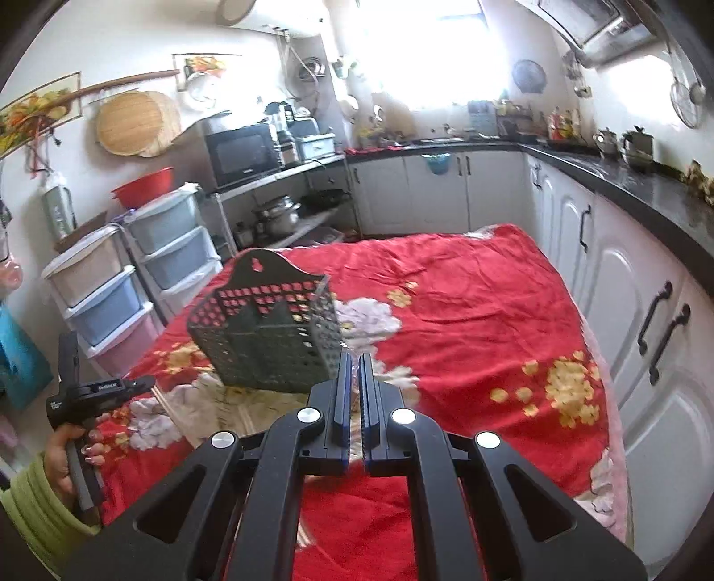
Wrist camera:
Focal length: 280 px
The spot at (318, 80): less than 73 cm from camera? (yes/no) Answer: no
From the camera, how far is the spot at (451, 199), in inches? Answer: 67.0 in or so.
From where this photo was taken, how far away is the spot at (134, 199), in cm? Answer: Looks like 73.5 cm.
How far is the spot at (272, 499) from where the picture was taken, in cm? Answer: Roughly 4.6 cm from the viewpoint.
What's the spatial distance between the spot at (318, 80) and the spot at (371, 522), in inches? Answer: Roughly 98.5 in in a straight line.
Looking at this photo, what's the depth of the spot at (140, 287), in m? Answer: Its depth is about 0.812 m.
